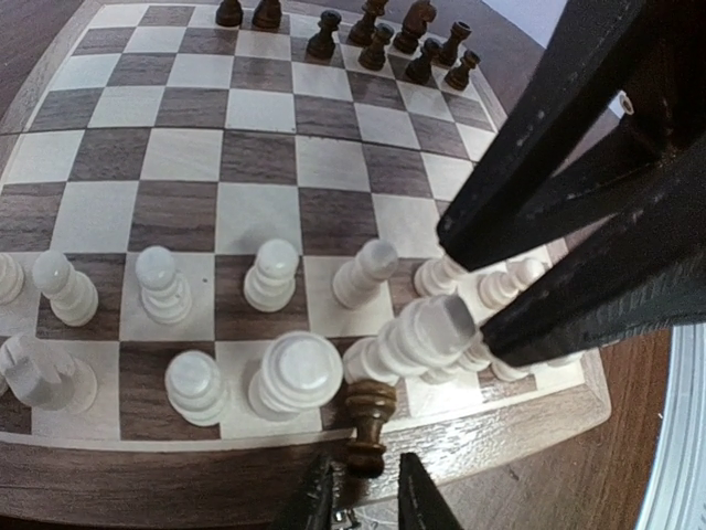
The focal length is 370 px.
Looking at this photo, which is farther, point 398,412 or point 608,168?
point 398,412

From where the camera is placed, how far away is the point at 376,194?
0.151 m

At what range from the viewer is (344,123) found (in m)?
0.163

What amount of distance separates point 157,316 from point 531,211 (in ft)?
0.333

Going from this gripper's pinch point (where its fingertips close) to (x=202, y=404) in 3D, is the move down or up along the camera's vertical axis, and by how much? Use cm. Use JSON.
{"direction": "up", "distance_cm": 2.7}

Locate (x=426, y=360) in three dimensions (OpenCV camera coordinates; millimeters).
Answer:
(14, 18, 78)

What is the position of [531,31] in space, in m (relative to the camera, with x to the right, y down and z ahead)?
(0.246, -0.356, 0.425)

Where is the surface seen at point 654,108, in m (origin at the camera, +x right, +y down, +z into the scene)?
(0.066, -0.038, 0.061)

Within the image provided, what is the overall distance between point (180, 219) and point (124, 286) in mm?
31

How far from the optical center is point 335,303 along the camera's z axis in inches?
4.93

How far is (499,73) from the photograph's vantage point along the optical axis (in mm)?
310

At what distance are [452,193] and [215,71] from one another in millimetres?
130

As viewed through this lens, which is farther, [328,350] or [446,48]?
[446,48]

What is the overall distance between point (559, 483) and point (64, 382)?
0.674 feet

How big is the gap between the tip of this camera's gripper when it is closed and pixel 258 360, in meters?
0.045

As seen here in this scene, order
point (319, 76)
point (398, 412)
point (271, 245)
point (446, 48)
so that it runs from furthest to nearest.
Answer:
point (446, 48) > point (319, 76) > point (398, 412) > point (271, 245)

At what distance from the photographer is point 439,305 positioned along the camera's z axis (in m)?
0.074

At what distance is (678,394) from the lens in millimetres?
216

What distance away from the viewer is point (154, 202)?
11.6 centimetres

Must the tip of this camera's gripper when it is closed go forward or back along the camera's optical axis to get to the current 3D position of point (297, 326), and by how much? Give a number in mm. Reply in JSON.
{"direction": "forward", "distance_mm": 24}

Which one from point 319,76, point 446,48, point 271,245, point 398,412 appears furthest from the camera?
point 446,48

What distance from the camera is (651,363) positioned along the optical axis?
21.4 centimetres

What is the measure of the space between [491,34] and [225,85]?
0.360m

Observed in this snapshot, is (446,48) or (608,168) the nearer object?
(608,168)

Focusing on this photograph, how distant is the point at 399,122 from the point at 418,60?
5.6cm

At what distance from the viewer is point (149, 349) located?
9.7 centimetres

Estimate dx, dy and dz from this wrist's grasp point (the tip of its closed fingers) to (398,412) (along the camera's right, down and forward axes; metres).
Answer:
(0.011, -0.008, 0.023)
